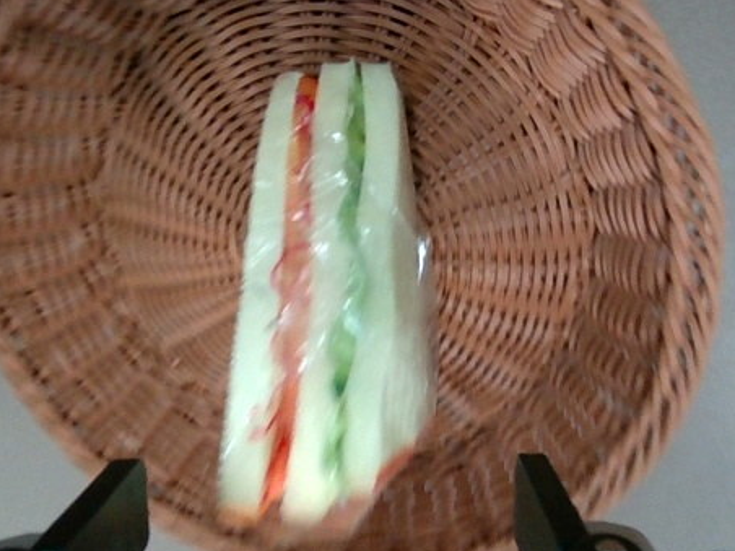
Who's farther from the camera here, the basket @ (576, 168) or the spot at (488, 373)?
Looks like the spot at (488, 373).

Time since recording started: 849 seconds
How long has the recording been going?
It has been going for 849 seconds.

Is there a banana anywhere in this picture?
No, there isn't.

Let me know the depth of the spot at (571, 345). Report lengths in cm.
The camera is 25.7 cm from the spot at (571, 345).

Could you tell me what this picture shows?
A plastic-wrapped sandwich with white bread and red and green fillings lies in a brown woven basket, with two dark gripper fingers at the bottom edge.

